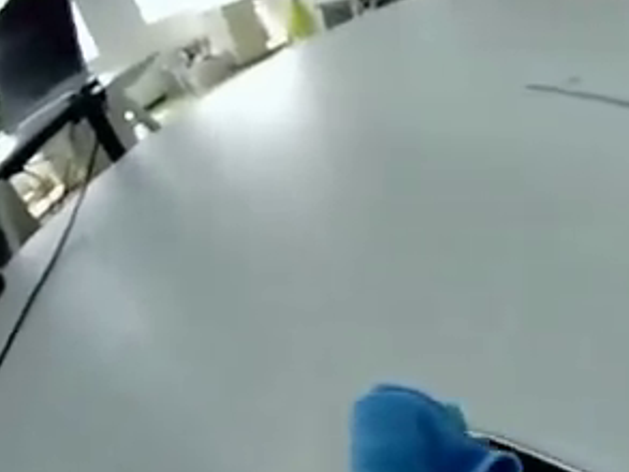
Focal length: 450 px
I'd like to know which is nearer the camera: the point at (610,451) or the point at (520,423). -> point at (610,451)
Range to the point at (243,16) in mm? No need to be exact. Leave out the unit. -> 4283
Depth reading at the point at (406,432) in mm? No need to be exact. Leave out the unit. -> 110
